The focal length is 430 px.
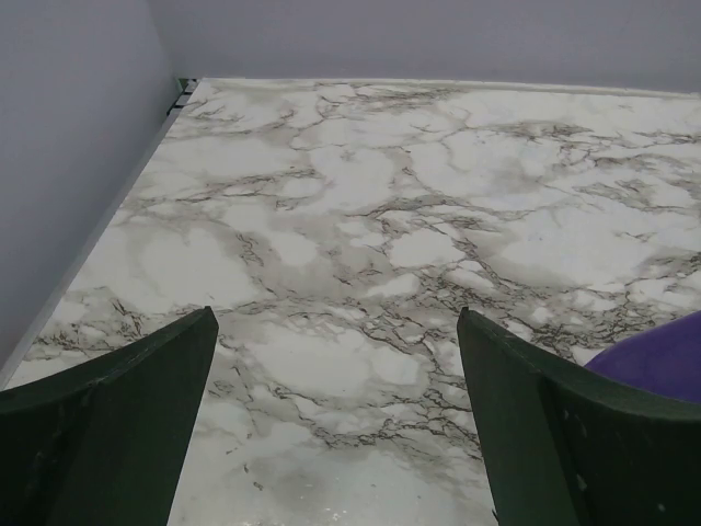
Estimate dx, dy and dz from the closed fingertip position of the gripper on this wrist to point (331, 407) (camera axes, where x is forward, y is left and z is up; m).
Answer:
(0.111, 0.007, -0.066)

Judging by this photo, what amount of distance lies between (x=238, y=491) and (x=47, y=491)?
18.4 cm

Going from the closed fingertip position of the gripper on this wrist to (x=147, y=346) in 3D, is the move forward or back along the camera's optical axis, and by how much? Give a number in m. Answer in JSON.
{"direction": "back", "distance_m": 0.041}

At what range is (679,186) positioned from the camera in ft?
1.247

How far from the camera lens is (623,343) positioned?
21.8 centimetres

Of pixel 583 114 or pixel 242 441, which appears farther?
pixel 583 114

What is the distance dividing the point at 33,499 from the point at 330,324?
23.2cm

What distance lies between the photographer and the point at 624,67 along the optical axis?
0.477 m

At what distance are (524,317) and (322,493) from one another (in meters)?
0.175

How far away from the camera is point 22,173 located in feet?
1.054

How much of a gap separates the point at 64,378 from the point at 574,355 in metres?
0.282

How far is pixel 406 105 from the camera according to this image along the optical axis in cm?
46.9

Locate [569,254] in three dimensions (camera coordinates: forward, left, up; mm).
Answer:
(332, -168, 11)

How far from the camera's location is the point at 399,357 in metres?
0.280

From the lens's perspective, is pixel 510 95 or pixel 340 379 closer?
pixel 340 379

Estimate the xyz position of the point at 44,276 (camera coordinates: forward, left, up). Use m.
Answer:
(0.337, 0.246, -0.007)

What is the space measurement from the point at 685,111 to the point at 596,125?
106 mm

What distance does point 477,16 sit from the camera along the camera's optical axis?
0.455 meters

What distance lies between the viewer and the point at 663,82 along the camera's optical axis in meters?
0.484

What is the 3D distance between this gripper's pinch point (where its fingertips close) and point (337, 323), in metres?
0.149

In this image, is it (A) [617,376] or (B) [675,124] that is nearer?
(A) [617,376]

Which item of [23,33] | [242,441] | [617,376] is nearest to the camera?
[617,376]

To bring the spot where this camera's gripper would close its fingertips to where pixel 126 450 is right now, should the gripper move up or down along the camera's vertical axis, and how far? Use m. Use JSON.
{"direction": "down", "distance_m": 0.021}

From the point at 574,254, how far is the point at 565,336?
0.078m

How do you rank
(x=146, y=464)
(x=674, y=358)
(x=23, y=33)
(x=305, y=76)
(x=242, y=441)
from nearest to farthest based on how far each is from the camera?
(x=146, y=464) → (x=674, y=358) → (x=242, y=441) → (x=23, y=33) → (x=305, y=76)

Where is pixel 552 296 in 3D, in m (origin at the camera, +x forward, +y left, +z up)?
(0.308, -0.144, -0.020)

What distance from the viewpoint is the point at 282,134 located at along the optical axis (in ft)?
1.442
